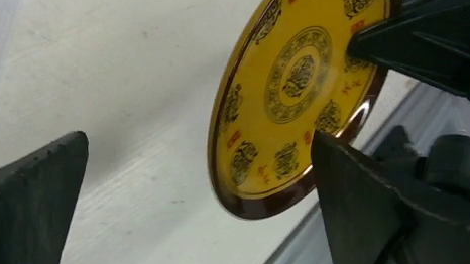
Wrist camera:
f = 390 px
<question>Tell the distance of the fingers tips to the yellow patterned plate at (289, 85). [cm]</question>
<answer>8.4 centimetres.</answer>
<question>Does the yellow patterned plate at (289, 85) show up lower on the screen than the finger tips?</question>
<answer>No.</answer>
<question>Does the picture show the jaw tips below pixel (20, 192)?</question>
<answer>No.</answer>
